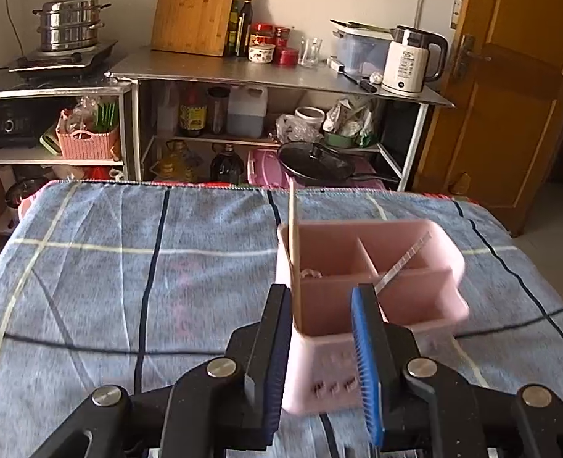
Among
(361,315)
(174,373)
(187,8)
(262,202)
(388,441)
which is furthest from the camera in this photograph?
(187,8)

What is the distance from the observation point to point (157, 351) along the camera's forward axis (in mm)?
344

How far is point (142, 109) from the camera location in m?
1.226

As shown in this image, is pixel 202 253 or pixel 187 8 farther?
pixel 187 8

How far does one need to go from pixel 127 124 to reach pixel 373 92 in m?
0.830

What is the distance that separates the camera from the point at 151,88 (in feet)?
4.403

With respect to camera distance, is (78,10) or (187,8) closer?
(78,10)

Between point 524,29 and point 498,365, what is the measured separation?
1.474 meters

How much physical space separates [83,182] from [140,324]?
31.6cm

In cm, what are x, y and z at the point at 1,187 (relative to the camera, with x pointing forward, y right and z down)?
(129.9, -121.4, -14.1)

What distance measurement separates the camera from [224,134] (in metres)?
1.556

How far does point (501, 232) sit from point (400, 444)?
0.635 meters

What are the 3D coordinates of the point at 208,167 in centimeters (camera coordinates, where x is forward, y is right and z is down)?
(170.0, -33.8, -27.4)

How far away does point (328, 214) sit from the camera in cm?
57.2

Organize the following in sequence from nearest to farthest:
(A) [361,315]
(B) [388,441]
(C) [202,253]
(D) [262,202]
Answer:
(B) [388,441] < (A) [361,315] < (C) [202,253] < (D) [262,202]

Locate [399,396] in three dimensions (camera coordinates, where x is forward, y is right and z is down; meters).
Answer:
(0.075, 0.025, 0.038)

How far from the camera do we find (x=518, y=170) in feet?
5.252

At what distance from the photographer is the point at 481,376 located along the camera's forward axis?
0.343 meters

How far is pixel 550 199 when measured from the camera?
2.385 m

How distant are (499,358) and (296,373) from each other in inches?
9.68

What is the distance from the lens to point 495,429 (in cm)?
6.2

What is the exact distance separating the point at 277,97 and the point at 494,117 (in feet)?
3.166

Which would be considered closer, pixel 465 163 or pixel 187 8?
pixel 187 8
